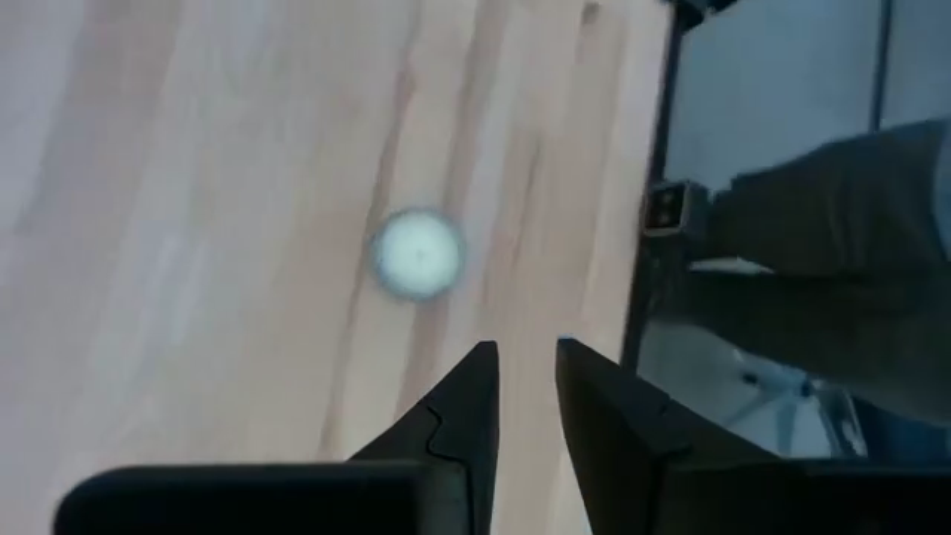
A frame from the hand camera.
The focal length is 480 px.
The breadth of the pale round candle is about 2.5 inches.
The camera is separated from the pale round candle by 13.2 inches.
